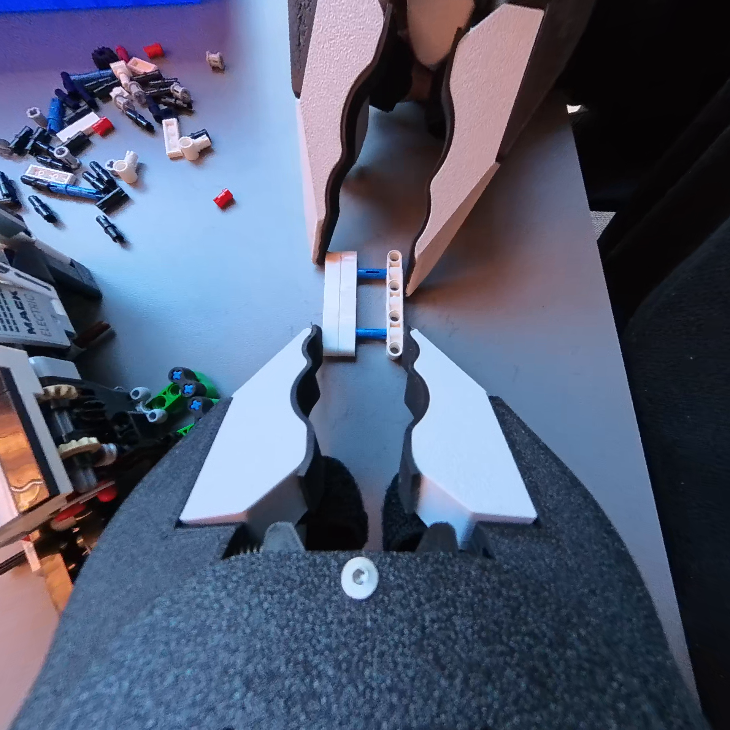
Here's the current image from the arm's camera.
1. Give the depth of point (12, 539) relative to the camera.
Along the camera's viewing axis, point (12, 539) is 88 mm out.
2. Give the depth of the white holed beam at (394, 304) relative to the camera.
Along the camera's viewing axis, the white holed beam at (394, 304) is 153 mm out.
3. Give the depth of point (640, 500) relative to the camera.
Along the camera's viewing axis, point (640, 500) is 139 mm out.
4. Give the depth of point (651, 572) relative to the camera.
Along the camera's viewing axis, point (651, 572) is 132 mm out.
